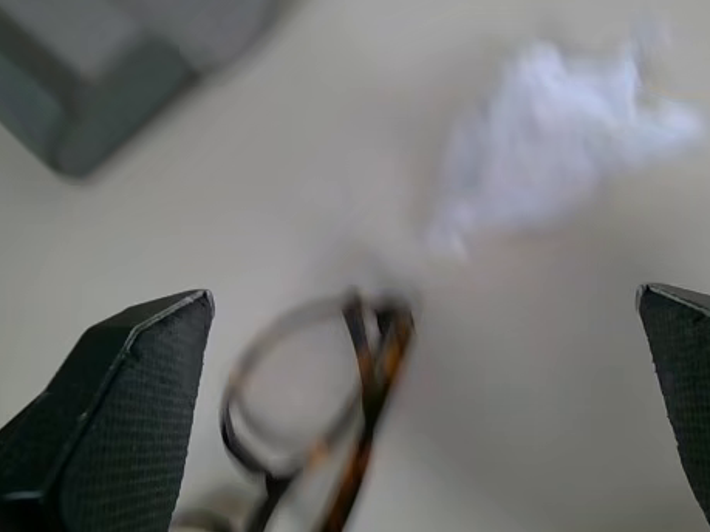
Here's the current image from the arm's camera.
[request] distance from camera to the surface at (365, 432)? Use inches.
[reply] ~6.9 inches
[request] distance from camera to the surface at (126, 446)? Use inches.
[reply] ~2.7 inches
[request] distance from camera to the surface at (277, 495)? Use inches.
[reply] ~6.7 inches
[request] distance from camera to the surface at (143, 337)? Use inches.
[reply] ~2.9 inches
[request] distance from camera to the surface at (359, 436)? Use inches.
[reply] ~6.9 inches
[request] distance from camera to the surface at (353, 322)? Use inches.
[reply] ~7.4 inches
